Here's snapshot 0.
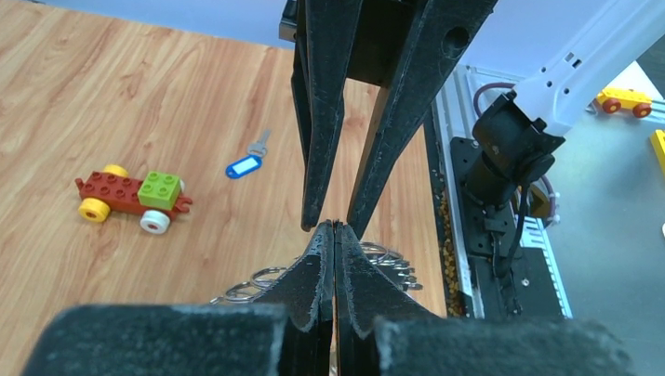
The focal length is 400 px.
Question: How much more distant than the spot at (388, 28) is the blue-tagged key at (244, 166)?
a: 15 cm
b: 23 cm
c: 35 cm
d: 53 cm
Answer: c: 35 cm

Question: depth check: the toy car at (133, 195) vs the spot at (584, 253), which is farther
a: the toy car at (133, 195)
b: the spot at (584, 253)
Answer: b: the spot at (584, 253)

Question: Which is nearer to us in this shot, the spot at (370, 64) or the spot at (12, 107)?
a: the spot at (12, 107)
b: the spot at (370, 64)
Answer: b: the spot at (370, 64)

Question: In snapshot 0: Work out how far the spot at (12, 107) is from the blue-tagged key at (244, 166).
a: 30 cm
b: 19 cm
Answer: a: 30 cm

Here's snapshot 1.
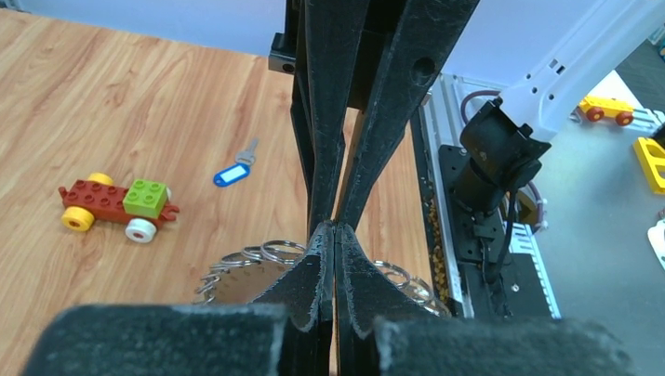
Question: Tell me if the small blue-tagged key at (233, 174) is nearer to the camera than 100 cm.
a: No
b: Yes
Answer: b: Yes

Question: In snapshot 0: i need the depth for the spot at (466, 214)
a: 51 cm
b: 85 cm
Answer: a: 51 cm

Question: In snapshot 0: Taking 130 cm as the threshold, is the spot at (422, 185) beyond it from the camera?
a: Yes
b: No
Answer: b: No

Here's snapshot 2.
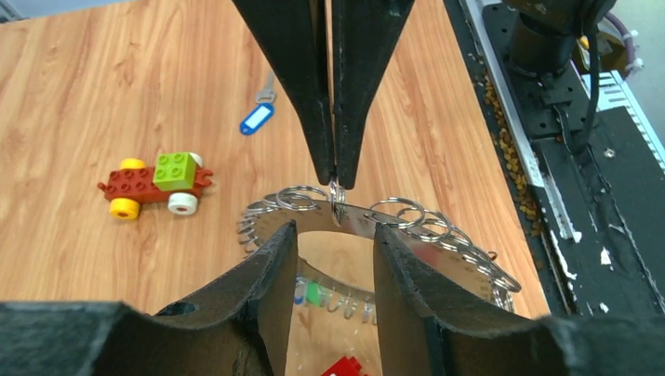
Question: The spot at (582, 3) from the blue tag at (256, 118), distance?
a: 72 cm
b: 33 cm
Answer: b: 33 cm

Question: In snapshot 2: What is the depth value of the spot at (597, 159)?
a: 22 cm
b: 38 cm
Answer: b: 38 cm

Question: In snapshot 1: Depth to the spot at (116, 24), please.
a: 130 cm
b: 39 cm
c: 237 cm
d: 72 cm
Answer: d: 72 cm

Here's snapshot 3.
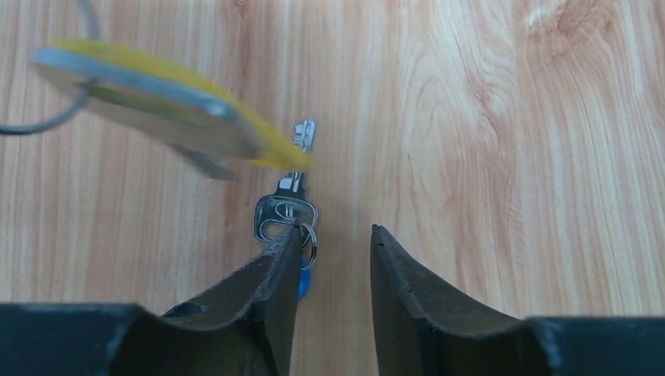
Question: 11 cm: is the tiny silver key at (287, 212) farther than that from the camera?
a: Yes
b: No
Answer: a: Yes

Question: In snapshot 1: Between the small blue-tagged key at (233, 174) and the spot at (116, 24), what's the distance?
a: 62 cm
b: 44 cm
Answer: b: 44 cm

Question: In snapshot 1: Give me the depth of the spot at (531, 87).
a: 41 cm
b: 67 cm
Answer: a: 41 cm

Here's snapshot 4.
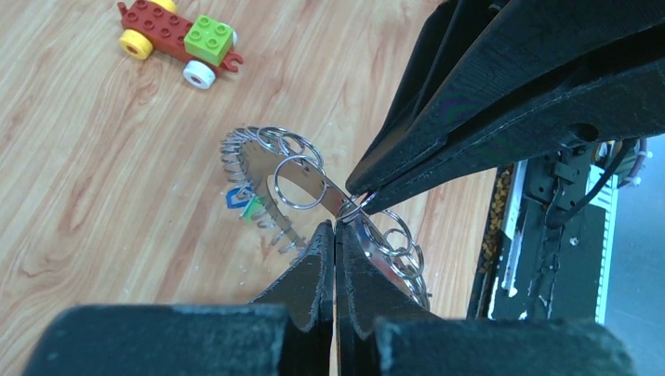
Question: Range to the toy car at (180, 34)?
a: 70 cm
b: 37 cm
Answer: b: 37 cm

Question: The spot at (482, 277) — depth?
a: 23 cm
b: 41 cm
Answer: b: 41 cm

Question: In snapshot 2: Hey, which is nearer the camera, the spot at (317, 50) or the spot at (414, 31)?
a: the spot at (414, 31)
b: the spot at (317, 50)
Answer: b: the spot at (317, 50)

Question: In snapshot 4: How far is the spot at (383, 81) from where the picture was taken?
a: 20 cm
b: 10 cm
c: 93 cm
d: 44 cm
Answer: d: 44 cm

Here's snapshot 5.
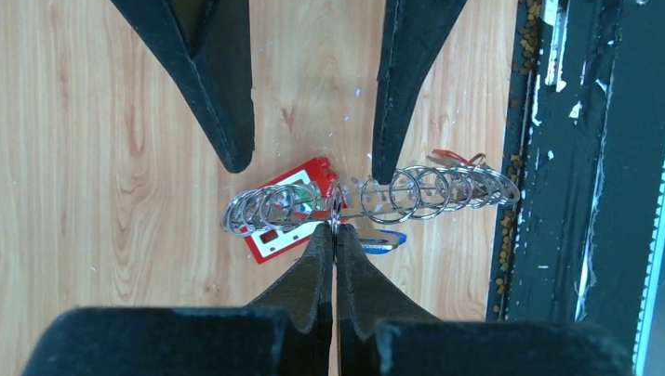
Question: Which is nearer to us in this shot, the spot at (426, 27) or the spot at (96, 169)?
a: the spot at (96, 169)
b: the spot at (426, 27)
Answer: b: the spot at (426, 27)

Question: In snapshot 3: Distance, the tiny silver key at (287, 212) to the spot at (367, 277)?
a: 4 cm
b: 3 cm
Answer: a: 4 cm

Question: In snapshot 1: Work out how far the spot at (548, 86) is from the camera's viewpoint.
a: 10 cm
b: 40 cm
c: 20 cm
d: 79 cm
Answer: b: 40 cm

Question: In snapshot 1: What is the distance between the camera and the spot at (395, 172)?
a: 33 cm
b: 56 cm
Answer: b: 56 cm

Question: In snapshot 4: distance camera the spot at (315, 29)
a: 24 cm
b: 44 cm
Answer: b: 44 cm

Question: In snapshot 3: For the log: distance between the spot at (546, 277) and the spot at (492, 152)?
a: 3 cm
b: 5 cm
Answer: b: 5 cm

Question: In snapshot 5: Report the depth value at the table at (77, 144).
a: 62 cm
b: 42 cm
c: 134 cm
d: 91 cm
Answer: b: 42 cm

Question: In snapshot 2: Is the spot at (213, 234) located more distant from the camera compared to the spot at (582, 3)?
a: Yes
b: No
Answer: a: Yes

